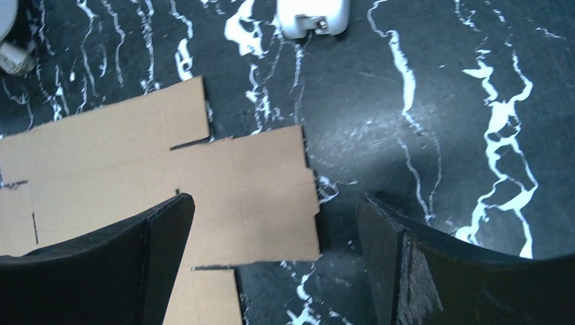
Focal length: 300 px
Robot, how far are your fingertips from the cardboard at (204, 304)? 124 millimetres.
